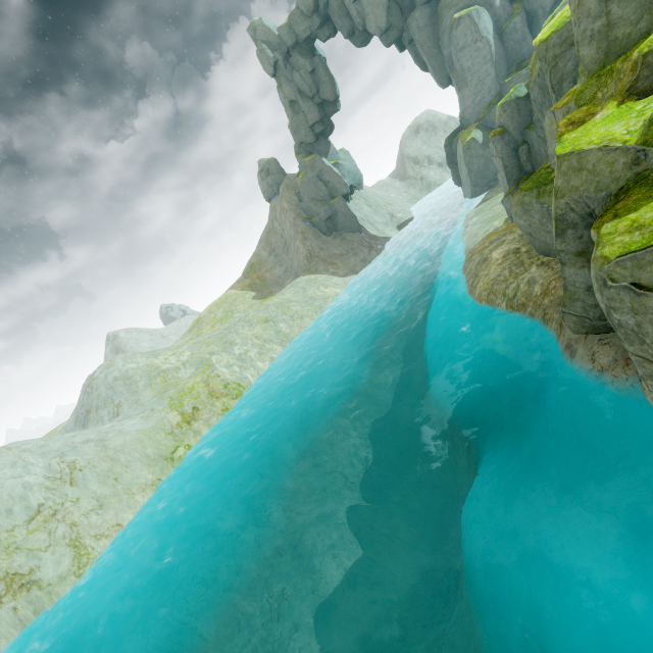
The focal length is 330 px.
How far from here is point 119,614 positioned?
14.5 m

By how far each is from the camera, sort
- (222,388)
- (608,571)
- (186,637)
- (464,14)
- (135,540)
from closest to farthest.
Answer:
(608,571) < (186,637) < (135,540) < (222,388) < (464,14)

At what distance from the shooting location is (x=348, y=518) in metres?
16.7

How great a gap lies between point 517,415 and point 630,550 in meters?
5.48

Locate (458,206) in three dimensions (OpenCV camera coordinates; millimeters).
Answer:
(23421, -21251, 57875)

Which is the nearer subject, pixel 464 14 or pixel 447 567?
pixel 447 567

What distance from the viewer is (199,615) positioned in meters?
14.2

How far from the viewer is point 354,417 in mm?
22859

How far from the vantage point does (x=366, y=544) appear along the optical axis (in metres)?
15.9

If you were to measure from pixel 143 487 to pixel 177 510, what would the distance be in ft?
9.93

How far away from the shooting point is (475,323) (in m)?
14.5

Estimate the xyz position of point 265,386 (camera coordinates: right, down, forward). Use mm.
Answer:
(-4785, 4705, 25734)

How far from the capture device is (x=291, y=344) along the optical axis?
29.2 m

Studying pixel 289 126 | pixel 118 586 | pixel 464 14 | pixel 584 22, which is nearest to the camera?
pixel 584 22

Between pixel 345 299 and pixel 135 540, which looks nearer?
pixel 135 540

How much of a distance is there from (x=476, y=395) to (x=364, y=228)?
34293 millimetres

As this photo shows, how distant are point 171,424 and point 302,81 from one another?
136 feet

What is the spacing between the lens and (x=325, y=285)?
36.0 meters

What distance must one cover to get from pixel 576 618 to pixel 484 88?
3809 cm

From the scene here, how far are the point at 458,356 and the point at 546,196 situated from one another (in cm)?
768

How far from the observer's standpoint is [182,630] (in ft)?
45.1

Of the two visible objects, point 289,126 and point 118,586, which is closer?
point 118,586

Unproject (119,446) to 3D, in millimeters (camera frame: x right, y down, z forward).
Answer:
(-13072, 7585, 20656)
